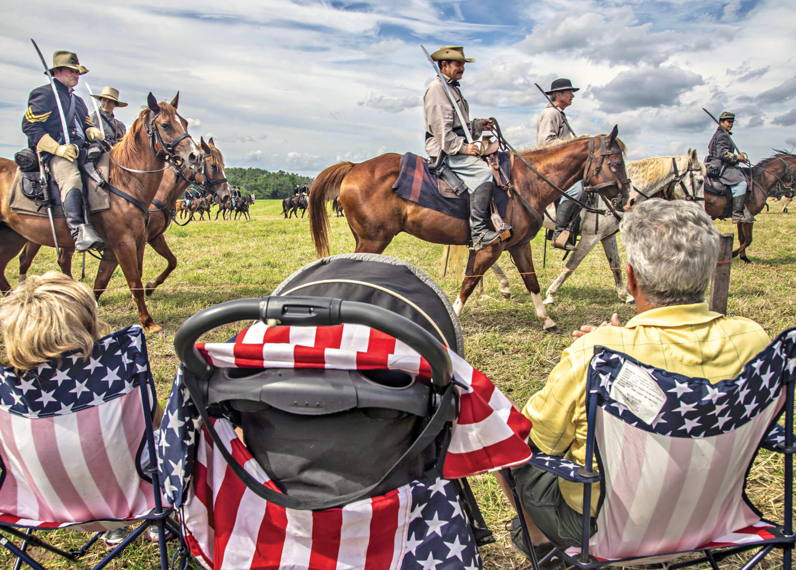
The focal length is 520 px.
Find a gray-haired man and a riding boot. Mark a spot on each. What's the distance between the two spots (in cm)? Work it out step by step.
Gray-haired man: pixel (642, 339), depth ≈ 131.5 cm
Riding boot: pixel (481, 217), depth ≈ 324.3 cm
Difference in the image plane ≈ 56.1 cm
Depth difference = 324.3 - 131.5 = 192.8 cm
Straight-line distance = sqrt(difference in the image plane^2 + depth difference^2) = sqrt(56.1^2 + 192.8^2) = 200.8 cm
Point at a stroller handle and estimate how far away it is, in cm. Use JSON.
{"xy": [308, 317], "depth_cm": 106.0}
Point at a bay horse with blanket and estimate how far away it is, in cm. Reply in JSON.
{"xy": [446, 228], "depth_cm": 336.8}
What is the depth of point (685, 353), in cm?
128.6
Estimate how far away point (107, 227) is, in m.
3.27
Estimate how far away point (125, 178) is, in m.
3.32
